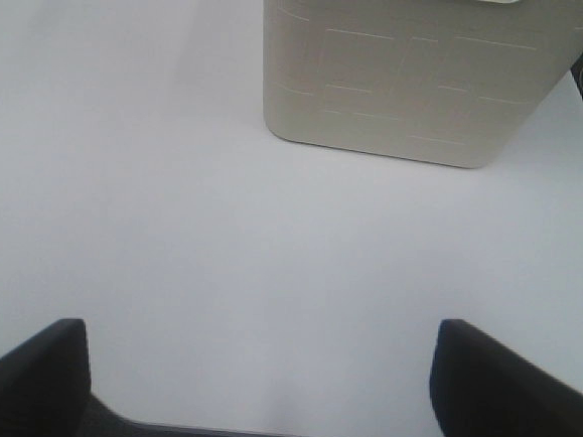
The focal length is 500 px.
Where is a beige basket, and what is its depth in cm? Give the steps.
Location: (412, 82)
Edge pixels: (263, 84), (556, 84)
Span in pixels = 556 - 263 = 293 px
Physical span: about 20.6 cm
Depth = focal length * physical span / span in pixels = 500 * 20.6 / 293 = 35.2 cm
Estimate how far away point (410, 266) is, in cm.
40.8
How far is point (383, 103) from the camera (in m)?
0.39
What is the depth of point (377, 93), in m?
0.38
